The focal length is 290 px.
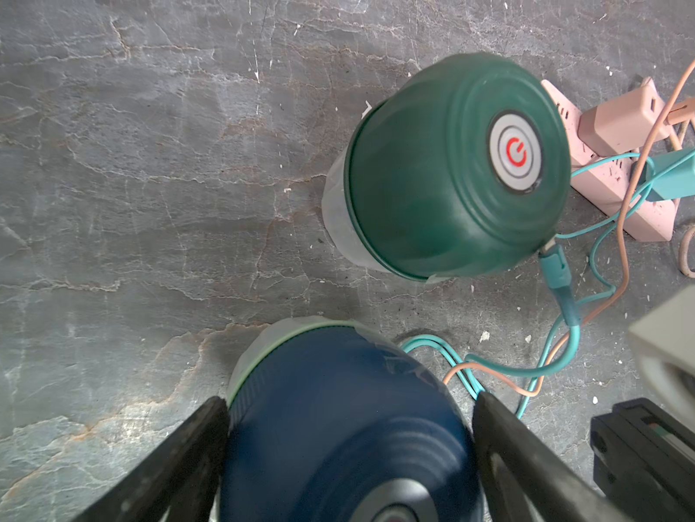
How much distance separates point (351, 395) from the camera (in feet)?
0.26

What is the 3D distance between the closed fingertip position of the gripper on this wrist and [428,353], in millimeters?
139

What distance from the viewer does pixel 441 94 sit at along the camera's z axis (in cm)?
9.6

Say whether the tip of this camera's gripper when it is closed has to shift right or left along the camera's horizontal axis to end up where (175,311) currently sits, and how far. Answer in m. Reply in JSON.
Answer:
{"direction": "left", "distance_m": 0.094}

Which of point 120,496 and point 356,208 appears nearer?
point 120,496

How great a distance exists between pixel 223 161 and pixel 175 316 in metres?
0.09

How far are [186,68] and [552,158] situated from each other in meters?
0.19

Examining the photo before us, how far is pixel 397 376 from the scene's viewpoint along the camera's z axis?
86mm

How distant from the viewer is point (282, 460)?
72 millimetres

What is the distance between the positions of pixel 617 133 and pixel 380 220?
0.25 metres

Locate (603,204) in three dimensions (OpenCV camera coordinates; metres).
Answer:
(0.261, -0.054, 0.294)

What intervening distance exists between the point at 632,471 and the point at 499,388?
0.518 feet

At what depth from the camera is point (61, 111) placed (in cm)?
14.4

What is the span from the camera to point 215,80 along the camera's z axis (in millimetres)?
171

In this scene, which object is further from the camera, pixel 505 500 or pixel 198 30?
pixel 198 30

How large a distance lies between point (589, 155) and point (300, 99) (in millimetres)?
260

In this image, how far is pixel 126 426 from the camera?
15.2 centimetres

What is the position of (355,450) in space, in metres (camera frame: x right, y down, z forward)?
(0.002, 0.042, 0.071)

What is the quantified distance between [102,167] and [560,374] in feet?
1.24

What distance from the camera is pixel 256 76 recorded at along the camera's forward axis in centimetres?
17.9

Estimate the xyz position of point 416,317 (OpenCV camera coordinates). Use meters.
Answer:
(0.051, 0.039, 0.218)

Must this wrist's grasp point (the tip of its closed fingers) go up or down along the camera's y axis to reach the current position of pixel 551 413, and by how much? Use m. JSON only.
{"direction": "down", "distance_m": 0.082}

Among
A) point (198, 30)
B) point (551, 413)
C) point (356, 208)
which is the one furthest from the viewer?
point (551, 413)

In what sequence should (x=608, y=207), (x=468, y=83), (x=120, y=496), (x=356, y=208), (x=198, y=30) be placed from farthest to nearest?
(x=608, y=207) → (x=198, y=30) → (x=356, y=208) → (x=468, y=83) → (x=120, y=496)

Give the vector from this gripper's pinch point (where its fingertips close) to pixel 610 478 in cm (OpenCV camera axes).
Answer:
(9.1, 2.4, 0.7)

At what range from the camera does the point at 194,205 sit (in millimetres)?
165

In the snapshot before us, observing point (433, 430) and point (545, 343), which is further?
point (545, 343)
